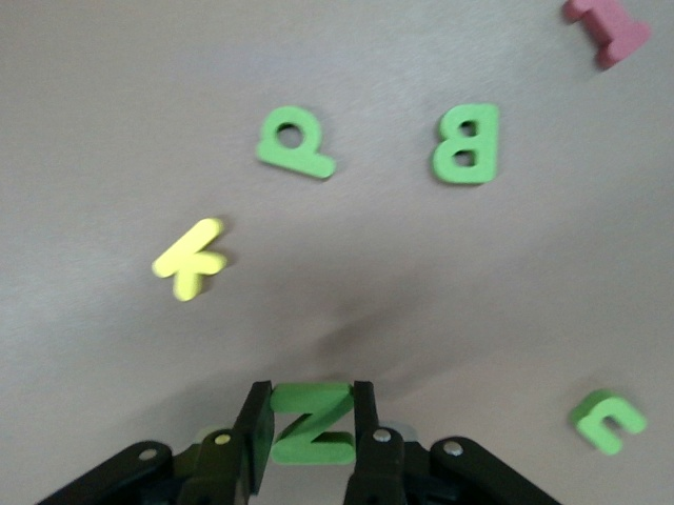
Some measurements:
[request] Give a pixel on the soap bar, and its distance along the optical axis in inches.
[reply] I don't see the soap bar anywhere in the frame.
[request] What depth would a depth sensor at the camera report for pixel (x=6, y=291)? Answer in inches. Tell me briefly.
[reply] The estimated depth of pixel (x=6, y=291) from the camera is 7.2 in.
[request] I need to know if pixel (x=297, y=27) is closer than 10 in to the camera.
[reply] yes
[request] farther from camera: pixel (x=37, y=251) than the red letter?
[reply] yes
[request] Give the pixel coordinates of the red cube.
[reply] I'd need a view that shows the red cube, and this one doesn't.
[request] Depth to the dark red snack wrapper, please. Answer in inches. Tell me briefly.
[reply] No dark red snack wrapper in view, so I can't say.
